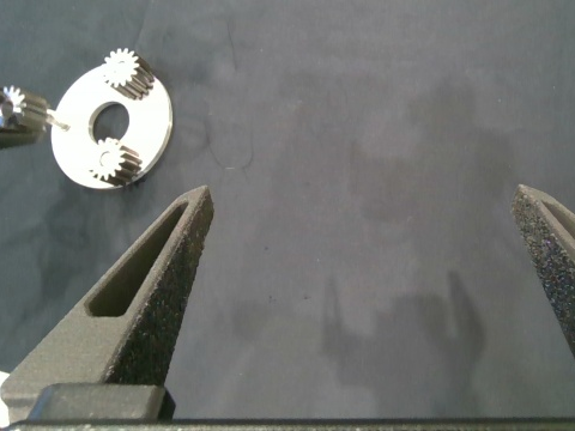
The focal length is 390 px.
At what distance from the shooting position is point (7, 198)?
0.462 m

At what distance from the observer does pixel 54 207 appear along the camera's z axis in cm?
44.2

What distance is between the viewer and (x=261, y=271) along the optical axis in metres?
0.365

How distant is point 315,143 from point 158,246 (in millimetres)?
286

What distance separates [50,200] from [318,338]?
32.5 cm

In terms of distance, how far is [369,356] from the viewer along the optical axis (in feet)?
1.068

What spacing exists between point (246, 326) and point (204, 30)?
31.3 centimetres

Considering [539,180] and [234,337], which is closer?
[539,180]

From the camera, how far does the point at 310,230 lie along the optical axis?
1.175 feet

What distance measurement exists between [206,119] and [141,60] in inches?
3.43

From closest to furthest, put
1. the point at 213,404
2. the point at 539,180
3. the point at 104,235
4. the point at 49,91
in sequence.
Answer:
the point at 539,180 < the point at 213,404 < the point at 104,235 < the point at 49,91

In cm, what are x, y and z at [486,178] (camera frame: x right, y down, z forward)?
(17.3, -3.2, 32.1)

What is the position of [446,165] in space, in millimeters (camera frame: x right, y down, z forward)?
(141, -44, 333)

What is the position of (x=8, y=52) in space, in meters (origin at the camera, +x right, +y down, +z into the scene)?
(-0.332, -0.197, 0.501)

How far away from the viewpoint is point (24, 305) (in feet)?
1.413

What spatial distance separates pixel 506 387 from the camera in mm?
292

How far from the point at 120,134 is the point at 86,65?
103 mm

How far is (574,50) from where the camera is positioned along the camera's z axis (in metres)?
0.318

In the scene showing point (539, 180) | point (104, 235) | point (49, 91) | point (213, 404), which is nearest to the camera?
point (539, 180)

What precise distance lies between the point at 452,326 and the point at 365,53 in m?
0.265

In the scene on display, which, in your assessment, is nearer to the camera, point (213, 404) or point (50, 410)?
point (50, 410)

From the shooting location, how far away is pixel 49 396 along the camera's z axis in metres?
0.067

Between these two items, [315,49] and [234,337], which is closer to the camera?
[234,337]
